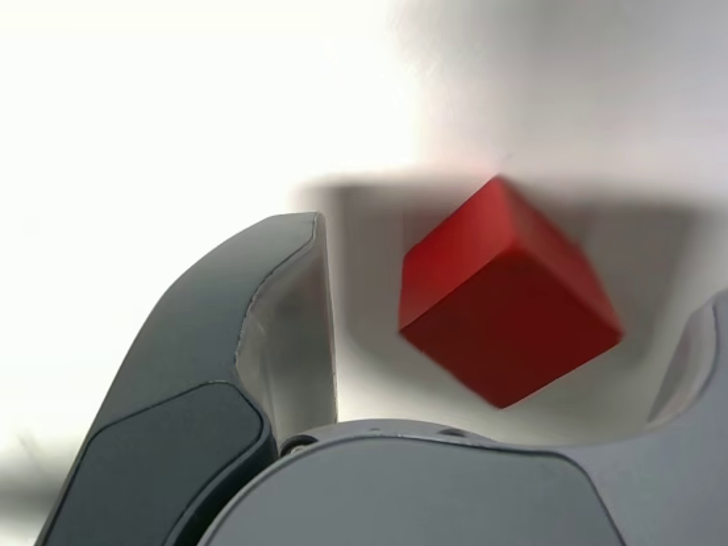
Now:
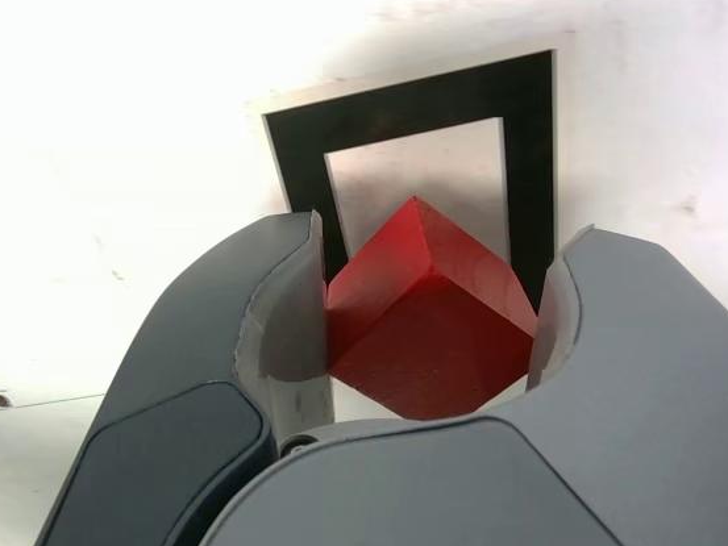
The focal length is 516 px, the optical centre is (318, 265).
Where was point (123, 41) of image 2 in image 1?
[66, 408]
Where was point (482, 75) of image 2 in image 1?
hidden
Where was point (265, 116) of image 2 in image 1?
hidden
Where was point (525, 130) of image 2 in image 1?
hidden
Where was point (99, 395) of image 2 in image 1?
out of view
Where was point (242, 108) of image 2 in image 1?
hidden
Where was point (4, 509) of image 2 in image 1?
out of view
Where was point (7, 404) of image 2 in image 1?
out of view
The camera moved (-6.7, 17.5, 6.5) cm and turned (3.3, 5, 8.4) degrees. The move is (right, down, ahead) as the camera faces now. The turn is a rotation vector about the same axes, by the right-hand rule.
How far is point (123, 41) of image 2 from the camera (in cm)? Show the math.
In image 1: (66, 408)
Lens distortion: small
With the camera's turn undone = (66, 408) rotated by (-3.3, -5, -8.4) degrees = (30, 490)
Disparity in y = 490 - 41 = 449 px
Pixels from centre = 490 - 265 = 225 px
Depth = (focal length × move down - pixels from centre × move ahead) / disparity = (516 × 17.5 - 225 × 6.5) / 449 = (9030 - 1462.5) / 449 = 7567.5 / 449 = 16.9 cm
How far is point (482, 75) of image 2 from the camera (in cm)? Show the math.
In image 1: hidden, so can't triangulate
Depth ≈ 16.9 cm
